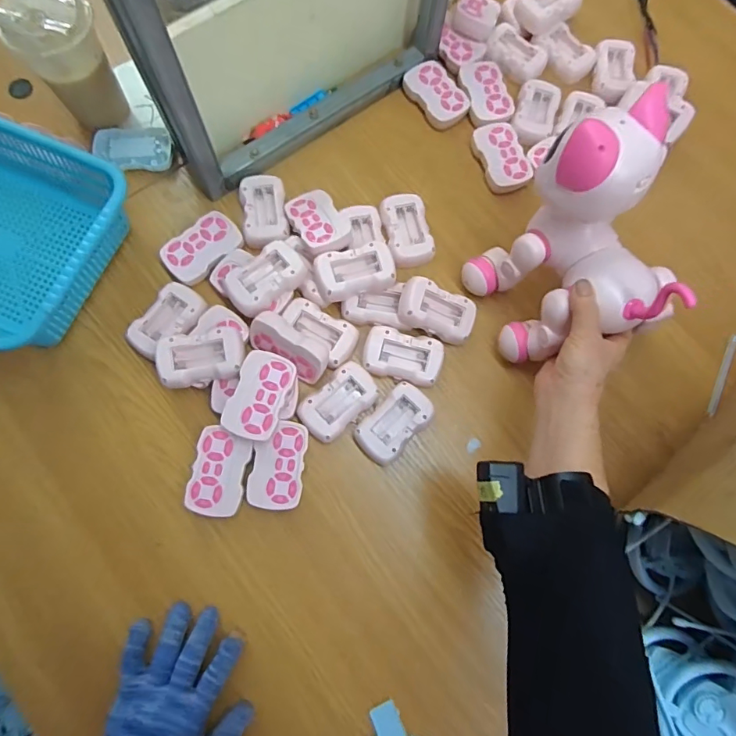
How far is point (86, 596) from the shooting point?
48.3 centimetres

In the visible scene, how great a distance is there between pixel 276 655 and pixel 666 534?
398 millimetres

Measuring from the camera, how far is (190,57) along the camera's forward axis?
465mm

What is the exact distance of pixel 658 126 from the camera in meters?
0.374

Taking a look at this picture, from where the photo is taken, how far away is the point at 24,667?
46.6 centimetres

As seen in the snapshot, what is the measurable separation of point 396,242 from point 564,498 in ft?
1.085

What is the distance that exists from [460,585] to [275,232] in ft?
1.433

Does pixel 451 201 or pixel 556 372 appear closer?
pixel 556 372

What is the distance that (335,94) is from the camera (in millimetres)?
601

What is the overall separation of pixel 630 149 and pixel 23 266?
63.8 centimetres

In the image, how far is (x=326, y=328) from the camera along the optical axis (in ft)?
1.725

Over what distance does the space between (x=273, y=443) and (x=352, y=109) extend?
1.424ft

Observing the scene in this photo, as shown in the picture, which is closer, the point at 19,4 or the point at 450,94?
the point at 19,4

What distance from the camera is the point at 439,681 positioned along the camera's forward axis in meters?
0.473

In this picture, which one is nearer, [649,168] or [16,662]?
[649,168]

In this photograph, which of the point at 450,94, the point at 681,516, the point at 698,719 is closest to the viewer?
the point at 681,516

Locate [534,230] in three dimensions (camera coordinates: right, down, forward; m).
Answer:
(0.167, -0.138, 0.475)

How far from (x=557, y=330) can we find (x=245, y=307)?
0.316m

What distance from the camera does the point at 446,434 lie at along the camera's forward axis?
0.522 meters

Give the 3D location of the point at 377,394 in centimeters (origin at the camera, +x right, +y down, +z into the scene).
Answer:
(1.1, 3.0, 52.6)

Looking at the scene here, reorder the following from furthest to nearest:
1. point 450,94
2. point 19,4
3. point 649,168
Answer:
point 450,94, point 19,4, point 649,168

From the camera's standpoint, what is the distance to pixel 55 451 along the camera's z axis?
0.514m

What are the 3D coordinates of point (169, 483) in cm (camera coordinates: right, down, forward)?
(-21.1, 12.2, 50.2)
